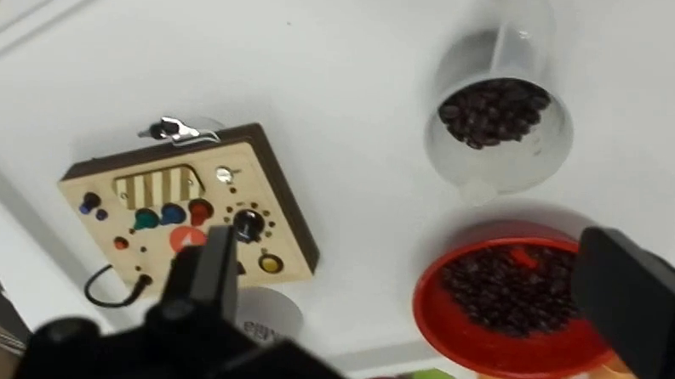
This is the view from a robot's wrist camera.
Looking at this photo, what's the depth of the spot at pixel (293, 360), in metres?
0.097 metres
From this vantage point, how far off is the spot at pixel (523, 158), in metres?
0.427 metres
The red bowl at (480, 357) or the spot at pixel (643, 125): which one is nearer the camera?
The spot at pixel (643, 125)
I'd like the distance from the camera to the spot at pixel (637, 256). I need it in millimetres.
144 millimetres
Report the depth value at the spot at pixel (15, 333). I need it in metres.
0.977 metres
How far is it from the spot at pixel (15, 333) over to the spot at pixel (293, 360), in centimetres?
104.0 centimetres
